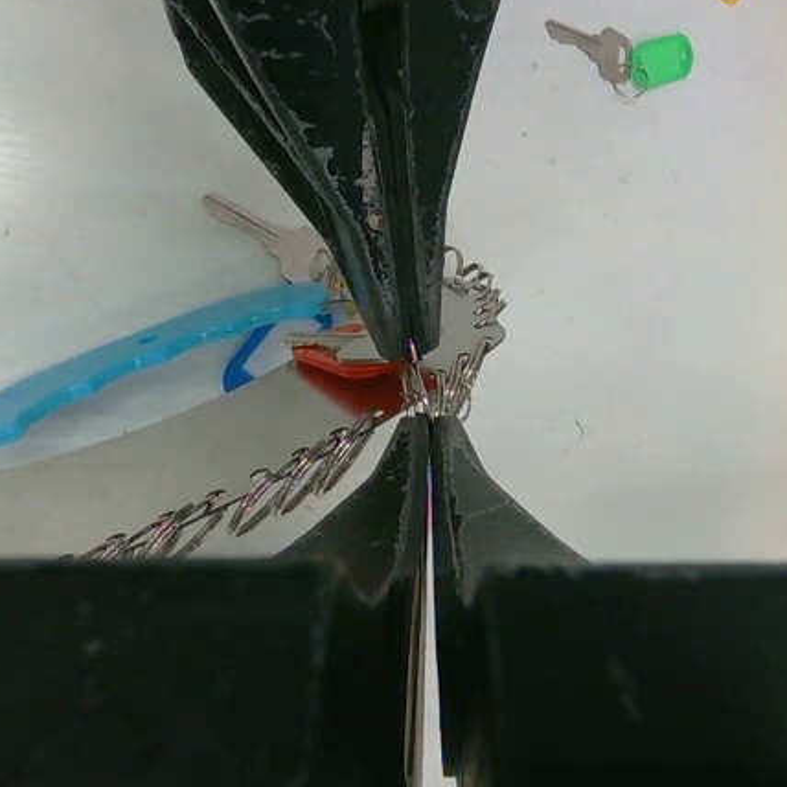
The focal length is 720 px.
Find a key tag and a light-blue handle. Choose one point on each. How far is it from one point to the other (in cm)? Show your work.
Key tag: pixel (659, 61), depth ≈ 35.4 cm
Light-blue handle: pixel (2, 420), depth ≈ 21.3 cm
Gap across the image ≈ 29.0 cm
Depth gap = 35.4 − 21.3 = 14.1 cm
Total distance = √(gap across the image² + depth gap²) = √(29.0² + 14.1²) = 32.2 cm
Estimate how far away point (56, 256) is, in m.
0.23
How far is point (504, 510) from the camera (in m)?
0.09
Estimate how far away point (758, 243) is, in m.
0.41
